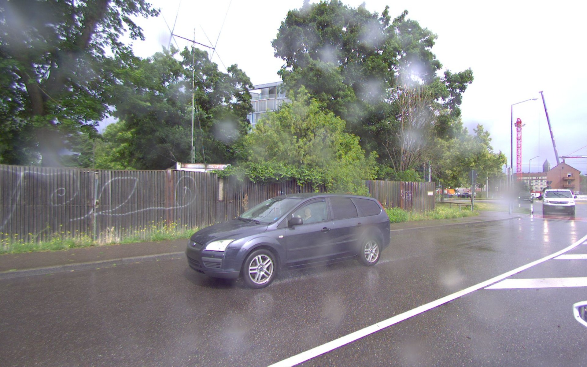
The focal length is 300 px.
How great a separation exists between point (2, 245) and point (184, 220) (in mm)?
4248

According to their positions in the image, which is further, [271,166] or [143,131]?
[143,131]

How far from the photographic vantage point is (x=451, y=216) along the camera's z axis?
690 inches

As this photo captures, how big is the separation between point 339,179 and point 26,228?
34.0 ft

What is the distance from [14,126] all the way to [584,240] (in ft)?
81.1

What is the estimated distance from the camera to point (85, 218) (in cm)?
820

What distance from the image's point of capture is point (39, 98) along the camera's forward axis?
14373 mm

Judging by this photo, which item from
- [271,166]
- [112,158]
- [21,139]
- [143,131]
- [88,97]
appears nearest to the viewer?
[271,166]

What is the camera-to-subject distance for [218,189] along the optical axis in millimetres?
10409

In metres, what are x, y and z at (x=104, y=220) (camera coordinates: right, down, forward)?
(-5.36, 0.94, 8.44)

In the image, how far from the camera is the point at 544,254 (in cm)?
717

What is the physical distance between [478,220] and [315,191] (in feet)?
32.0

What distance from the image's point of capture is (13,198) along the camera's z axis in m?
7.37

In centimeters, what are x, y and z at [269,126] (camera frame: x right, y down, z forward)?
(-132, -283, 1508)

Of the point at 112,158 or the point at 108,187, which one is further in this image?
the point at 112,158

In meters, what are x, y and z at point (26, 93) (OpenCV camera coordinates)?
(-12.58, -4.15, 14.05)

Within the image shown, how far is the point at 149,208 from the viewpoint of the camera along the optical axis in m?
9.13

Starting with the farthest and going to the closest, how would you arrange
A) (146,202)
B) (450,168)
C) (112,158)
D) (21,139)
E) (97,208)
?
(112,158) > (450,168) > (21,139) > (146,202) > (97,208)

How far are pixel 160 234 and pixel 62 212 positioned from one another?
8.07 ft

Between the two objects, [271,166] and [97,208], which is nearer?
[97,208]

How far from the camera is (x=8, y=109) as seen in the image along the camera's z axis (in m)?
13.9

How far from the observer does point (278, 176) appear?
11765 millimetres

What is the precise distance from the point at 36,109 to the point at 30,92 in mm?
749
